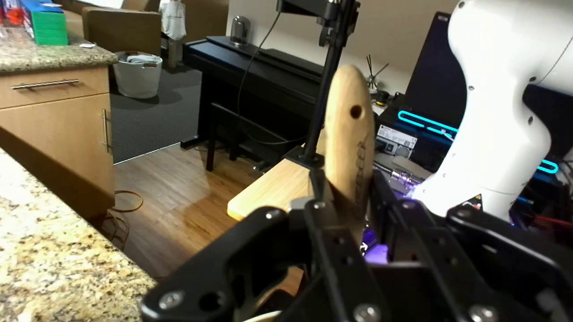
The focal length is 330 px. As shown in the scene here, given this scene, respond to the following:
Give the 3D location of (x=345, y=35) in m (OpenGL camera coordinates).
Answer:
(0.108, 0.238, -0.620)

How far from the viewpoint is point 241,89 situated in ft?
6.177

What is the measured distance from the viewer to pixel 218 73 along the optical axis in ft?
6.442

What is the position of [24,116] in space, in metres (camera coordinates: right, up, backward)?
(-0.887, 0.150, -1.104)

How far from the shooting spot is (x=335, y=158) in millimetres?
149

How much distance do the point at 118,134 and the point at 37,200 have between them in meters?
1.990

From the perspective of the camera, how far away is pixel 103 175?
1.477m

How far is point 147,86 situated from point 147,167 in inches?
42.91

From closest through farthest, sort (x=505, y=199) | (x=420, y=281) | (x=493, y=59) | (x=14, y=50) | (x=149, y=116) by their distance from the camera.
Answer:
1. (x=420, y=281)
2. (x=493, y=59)
3. (x=505, y=199)
4. (x=14, y=50)
5. (x=149, y=116)

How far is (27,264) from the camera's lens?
1.427ft

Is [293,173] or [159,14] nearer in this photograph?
[293,173]

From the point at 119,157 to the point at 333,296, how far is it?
231.5 centimetres

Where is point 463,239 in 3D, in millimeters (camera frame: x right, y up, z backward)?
(61, -28, -115)

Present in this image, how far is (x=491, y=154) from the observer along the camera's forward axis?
0.439 m

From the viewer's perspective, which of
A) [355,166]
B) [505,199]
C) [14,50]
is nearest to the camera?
[355,166]

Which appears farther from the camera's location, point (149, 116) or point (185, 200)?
point (149, 116)

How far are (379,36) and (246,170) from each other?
1.214 metres

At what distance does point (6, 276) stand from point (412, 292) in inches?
20.56

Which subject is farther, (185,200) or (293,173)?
(185,200)

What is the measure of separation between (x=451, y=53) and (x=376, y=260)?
21.01 inches

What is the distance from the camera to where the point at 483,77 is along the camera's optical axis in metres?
0.426

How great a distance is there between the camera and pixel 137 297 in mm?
428

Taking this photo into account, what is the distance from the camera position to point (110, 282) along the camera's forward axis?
0.438 m
